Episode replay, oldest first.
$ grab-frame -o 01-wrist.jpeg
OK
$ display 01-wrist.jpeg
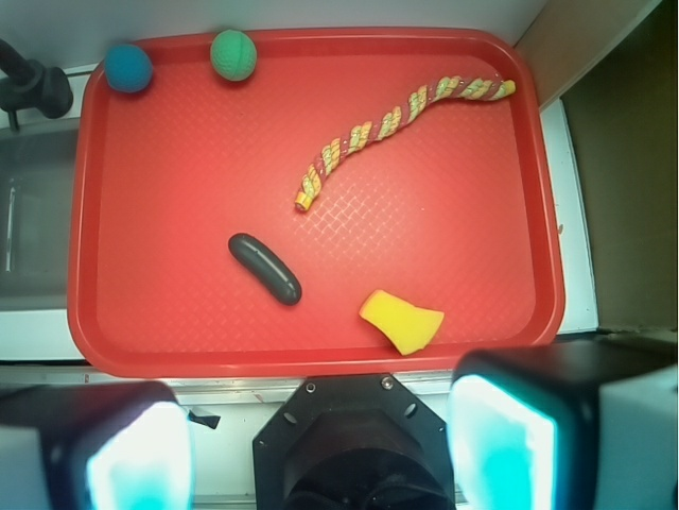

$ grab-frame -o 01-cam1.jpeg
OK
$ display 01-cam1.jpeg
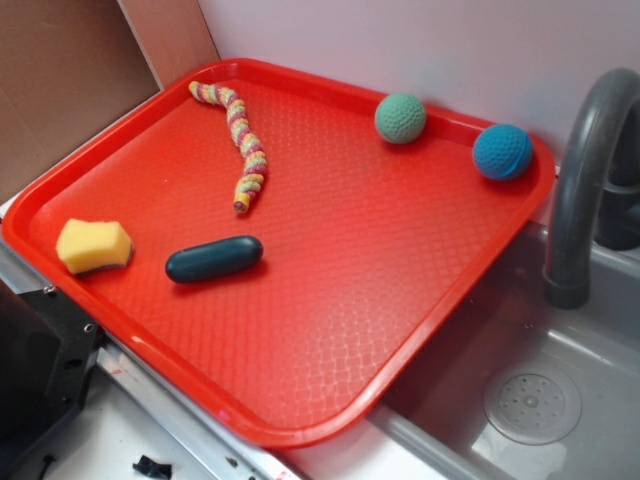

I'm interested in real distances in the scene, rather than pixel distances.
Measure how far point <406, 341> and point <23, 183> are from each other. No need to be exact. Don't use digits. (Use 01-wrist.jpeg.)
Thirty-eight centimetres
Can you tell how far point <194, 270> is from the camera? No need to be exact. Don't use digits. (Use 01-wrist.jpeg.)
Thirty centimetres
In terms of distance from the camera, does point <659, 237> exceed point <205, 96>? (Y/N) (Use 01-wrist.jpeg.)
N
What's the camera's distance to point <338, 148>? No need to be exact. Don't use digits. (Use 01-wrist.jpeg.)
Thirty centimetres
